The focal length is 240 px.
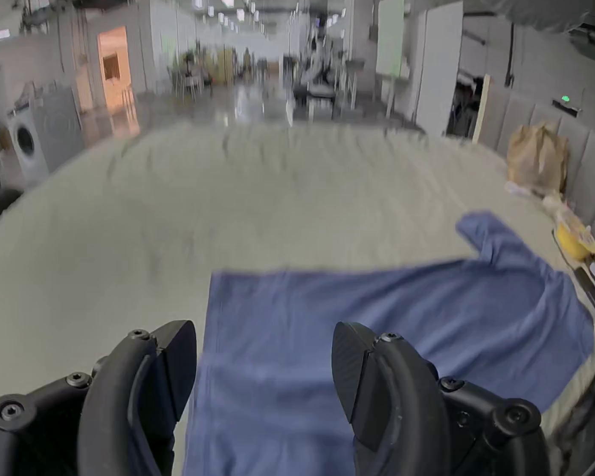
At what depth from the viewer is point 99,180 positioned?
50.6 cm

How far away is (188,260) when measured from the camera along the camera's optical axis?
0.33 m

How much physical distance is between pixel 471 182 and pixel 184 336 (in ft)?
2.73

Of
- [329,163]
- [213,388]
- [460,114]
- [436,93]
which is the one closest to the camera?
[213,388]

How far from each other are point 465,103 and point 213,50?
612.6 centimetres

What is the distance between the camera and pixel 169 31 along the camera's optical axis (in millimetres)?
4259

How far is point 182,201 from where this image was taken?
1.466 ft

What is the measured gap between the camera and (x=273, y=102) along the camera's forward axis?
13.004 ft

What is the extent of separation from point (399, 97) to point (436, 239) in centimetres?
420.3

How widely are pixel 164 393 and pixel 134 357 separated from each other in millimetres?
19

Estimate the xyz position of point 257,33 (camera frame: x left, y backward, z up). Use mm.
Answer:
(884, -4844, 5420)

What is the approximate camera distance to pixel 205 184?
0.50 metres

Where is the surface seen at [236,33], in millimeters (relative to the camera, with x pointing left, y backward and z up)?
(1449, -4769, 5447)

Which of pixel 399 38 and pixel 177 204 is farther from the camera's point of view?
pixel 399 38

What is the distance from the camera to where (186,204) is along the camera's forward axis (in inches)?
17.32

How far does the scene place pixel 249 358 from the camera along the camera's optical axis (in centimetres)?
23.4

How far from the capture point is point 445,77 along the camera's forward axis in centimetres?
213.2

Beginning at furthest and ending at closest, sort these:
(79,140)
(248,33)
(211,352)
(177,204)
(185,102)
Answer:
1. (248,33)
2. (185,102)
3. (79,140)
4. (177,204)
5. (211,352)

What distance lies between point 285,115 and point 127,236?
11.202ft

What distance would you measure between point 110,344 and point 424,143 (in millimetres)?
1120

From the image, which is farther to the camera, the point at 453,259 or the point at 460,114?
the point at 460,114

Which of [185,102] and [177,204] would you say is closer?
[177,204]

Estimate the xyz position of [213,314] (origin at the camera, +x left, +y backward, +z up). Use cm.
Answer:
(9.8, -27.2, -9.3)
